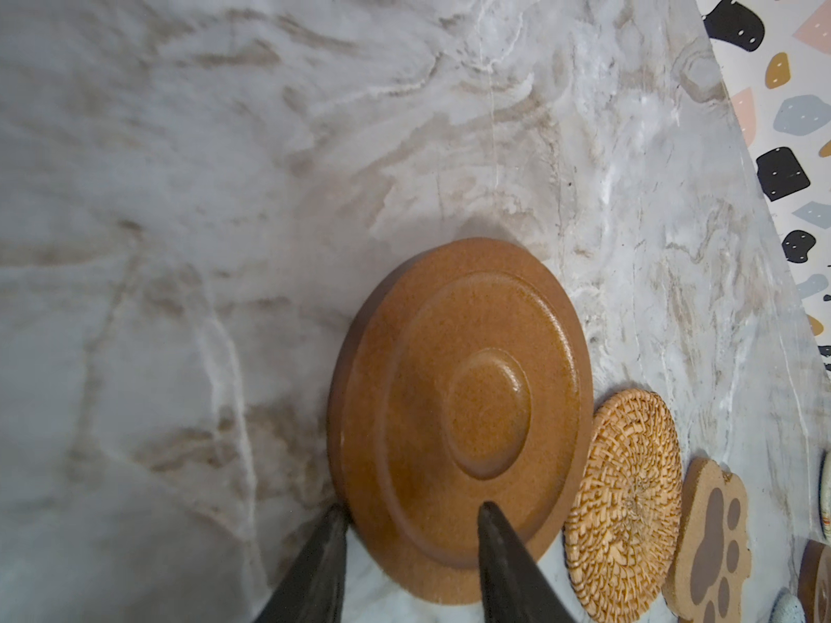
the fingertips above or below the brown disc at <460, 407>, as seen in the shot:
Below.
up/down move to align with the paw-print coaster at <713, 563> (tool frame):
Down: 140 millimeters.
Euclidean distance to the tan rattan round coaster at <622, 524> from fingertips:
133 millimeters.
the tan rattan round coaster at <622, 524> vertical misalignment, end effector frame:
Down: 67 millimeters.
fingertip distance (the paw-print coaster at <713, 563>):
253 millimeters.
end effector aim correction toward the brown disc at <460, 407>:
Right: 17 millimeters, up: 17 millimeters.
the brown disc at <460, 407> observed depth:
111 millimeters.
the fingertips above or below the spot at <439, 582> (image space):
Above.
